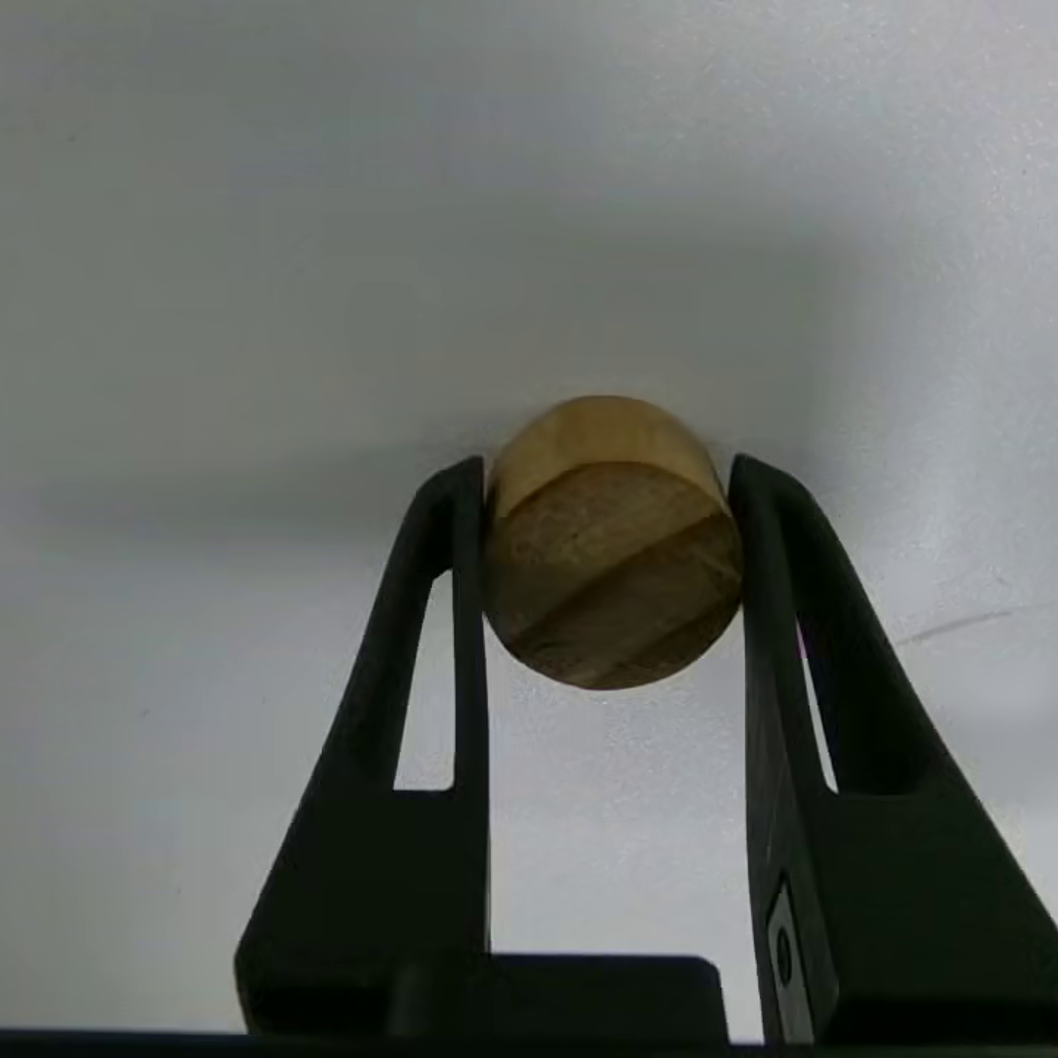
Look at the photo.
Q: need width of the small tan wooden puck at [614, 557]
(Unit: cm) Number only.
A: 2.9
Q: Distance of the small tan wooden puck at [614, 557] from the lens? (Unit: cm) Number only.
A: 10.9
